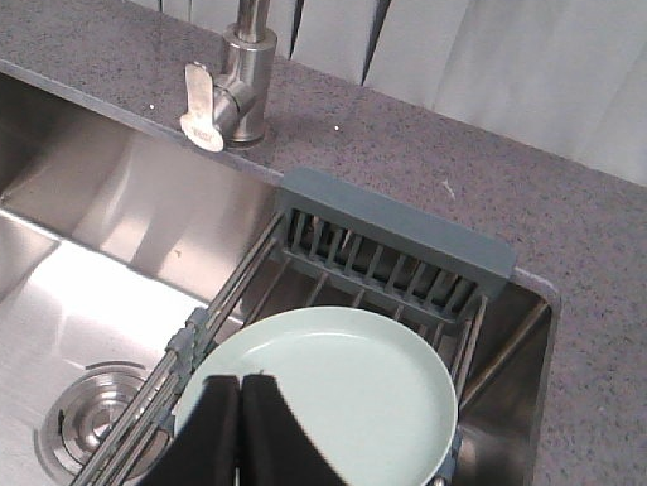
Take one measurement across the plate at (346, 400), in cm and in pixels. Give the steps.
Real size ≈ 17.4 cm
Edge pixels: (216, 348), (450, 442)
Size in pixels = √((450 − 216)² + (442 − 348)²) = 252 px
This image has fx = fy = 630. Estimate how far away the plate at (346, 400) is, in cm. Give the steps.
Distance from the camera = focal length × real size / size in pixels = 630 × 17.4 / 252 = 43.5 cm
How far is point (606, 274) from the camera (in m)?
0.48
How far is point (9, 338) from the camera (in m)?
0.63
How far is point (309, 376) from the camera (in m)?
0.45
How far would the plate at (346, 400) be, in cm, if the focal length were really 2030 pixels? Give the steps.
Distance from the camera = focal length × real size / size in pixels = 2030 × 17.4 / 252 = 140.2 cm
